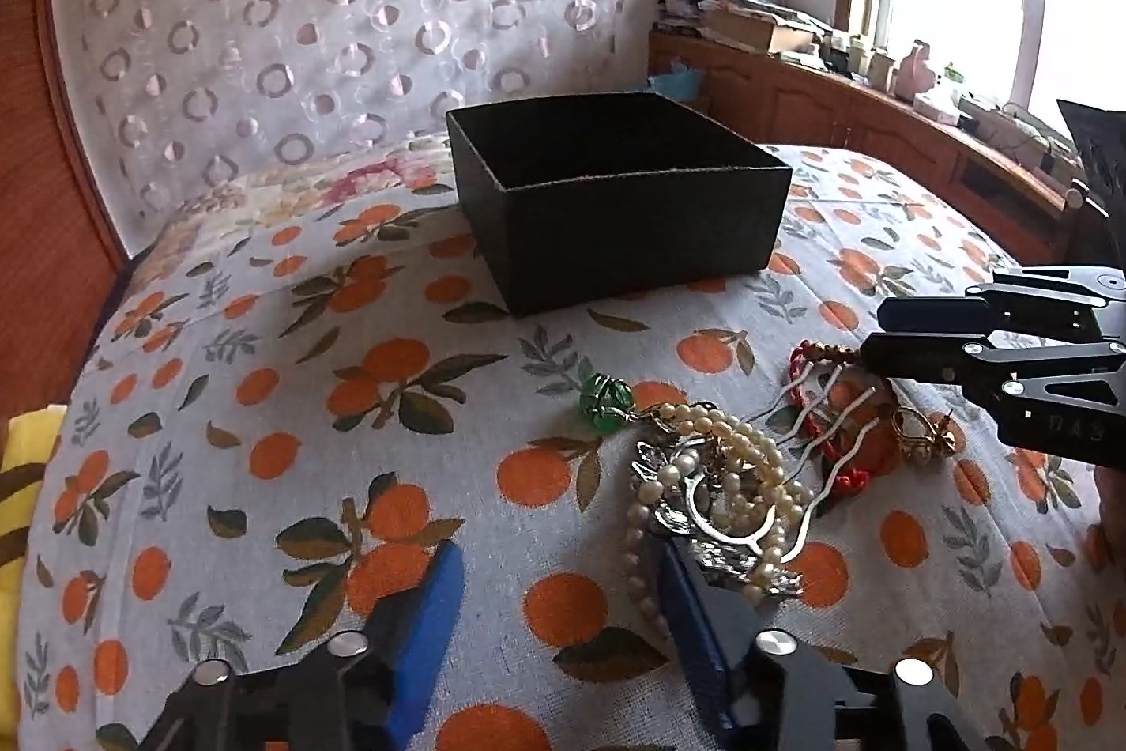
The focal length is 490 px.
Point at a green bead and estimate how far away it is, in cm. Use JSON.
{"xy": [605, 398], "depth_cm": 15.5}
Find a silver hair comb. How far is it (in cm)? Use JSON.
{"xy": [722, 500], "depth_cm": 12.3}
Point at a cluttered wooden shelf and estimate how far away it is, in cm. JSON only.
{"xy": [841, 81], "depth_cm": 99.8}
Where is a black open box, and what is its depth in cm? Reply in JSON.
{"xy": [619, 208], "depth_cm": 16.1}
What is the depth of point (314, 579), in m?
0.12
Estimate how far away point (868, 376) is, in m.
0.17
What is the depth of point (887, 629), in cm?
10.8
